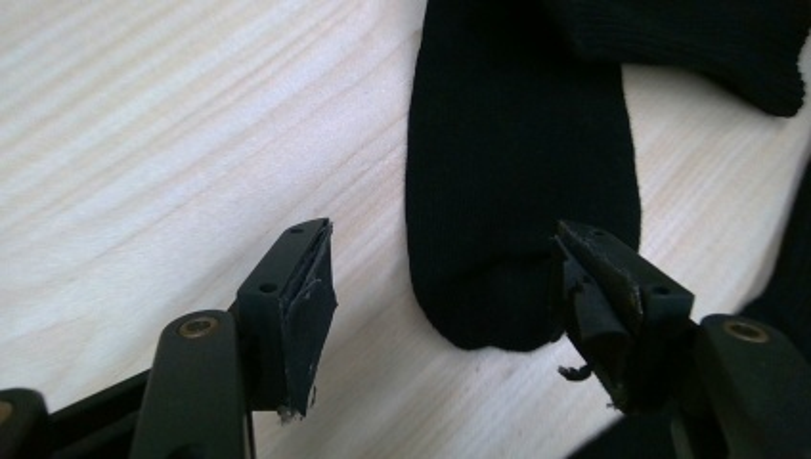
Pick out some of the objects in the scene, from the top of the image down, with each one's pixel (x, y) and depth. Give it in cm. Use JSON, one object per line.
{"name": "black sock", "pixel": [750, 46], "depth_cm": 16.7}
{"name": "black sock", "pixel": [509, 136], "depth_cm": 14.5}

